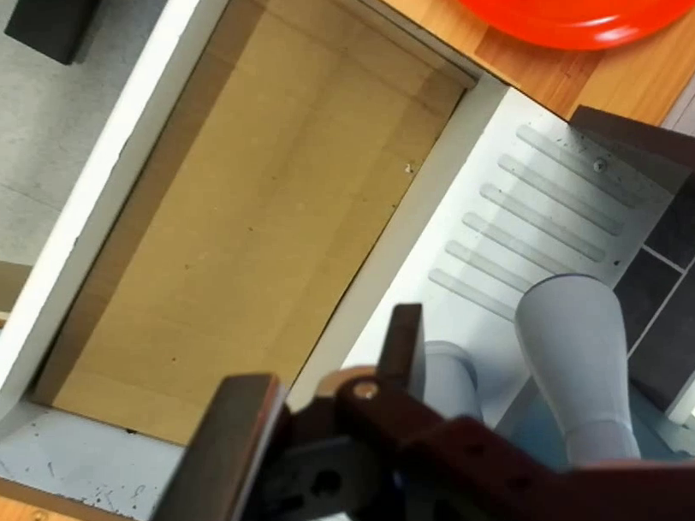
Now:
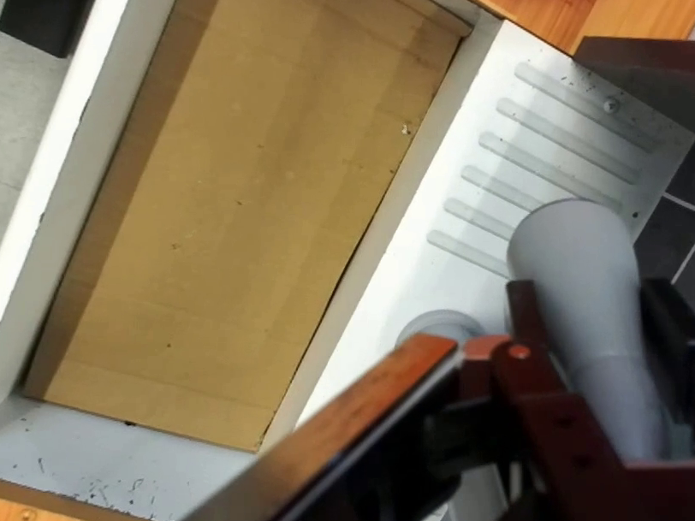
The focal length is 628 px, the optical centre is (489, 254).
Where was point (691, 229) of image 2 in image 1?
[666, 281]
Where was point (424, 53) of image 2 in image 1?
[430, 100]
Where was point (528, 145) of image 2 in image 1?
[524, 197]
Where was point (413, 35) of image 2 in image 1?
[422, 84]
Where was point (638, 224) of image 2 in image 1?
[619, 271]
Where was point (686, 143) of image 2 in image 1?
[665, 201]
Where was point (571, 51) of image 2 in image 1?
[567, 117]
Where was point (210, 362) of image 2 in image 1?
[211, 375]
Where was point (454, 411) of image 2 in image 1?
on the gripper
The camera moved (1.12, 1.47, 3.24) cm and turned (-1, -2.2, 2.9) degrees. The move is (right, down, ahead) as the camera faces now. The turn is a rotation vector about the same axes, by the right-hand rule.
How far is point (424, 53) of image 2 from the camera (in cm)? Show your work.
Match in image 1: (430, 100)
Lens distortion: small
Without the rotation = (430, 100) rotated by (1, 2.2, -2.9) degrees = (446, 91)
Disparity in y = 91 - 53 = 38 px
Pixels from centre = 91 - 254 = -163 px
Depth = (focal length * move down - pixels from centre * move ahead) / disparity = (628 * 1.47 - (-163) * 3.24) / 38 = (923.16 - (-528.12)) / 38 = 1451.28 / 38 = 38.2 cm
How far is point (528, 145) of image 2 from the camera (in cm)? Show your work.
Match in image 1: (524, 197)
Lens distortion: small
Without the rotation = (524, 197) rotated by (1, 2.2, -2.9) degrees = (545, 183)
Disparity in y = 183 - 145 = 38 px
Pixels from centre = 183 - 254 = -71 px
Depth = (focal length * move down - pixels from centre * move ahead) / disparity = (628 * 1.47 - (-71) * 3.24) / 38 = (923.16 - (-230.04)) / 38 = 1153.2 / 38 = 30.3 cm
